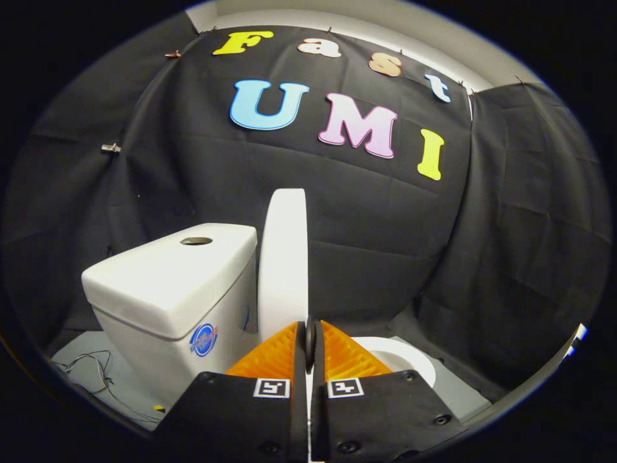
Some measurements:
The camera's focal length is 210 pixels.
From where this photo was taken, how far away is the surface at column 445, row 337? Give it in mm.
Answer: Approximately 876 mm.
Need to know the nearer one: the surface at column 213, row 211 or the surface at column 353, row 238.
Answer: The surface at column 213, row 211.
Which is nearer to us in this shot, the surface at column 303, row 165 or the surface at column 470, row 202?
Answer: The surface at column 303, row 165.
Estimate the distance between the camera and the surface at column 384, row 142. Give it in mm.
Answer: Approximately 826 mm.
